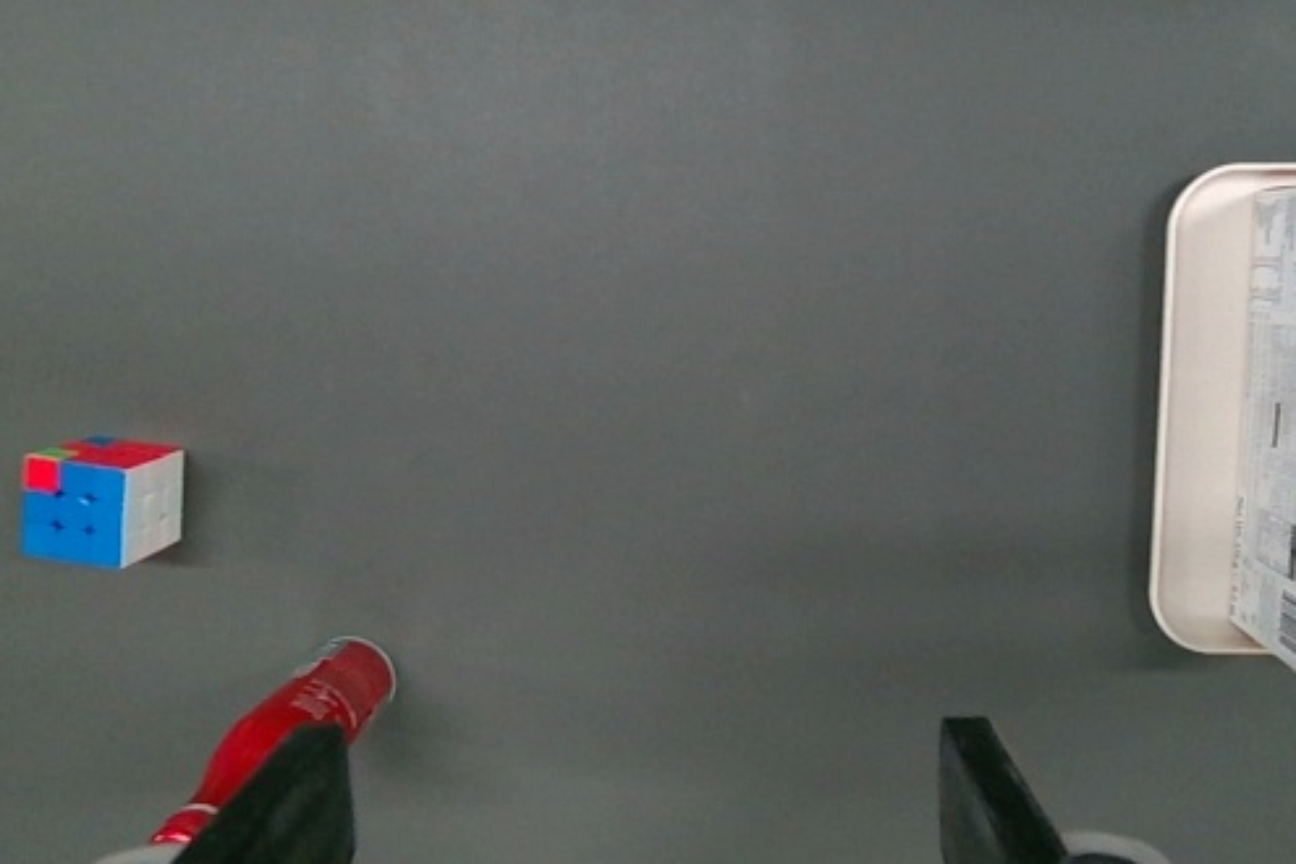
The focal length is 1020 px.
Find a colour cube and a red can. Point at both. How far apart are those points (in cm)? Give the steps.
Colour cube: at (103, 504), depth ≈ 53.5 cm
Red can: at (299, 705), depth ≈ 50.4 cm
Offset across the image ≈ 15.2 cm
Depth offset = 53.5 - 50.4 = 3.1 cm
Distance = sqrt(offset across the image^2 + depth offset^2) = sqrt(15.2^2 + 3.1^2) = 15.5 cm
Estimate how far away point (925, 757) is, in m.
0.59
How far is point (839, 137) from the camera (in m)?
0.54
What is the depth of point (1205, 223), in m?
0.54
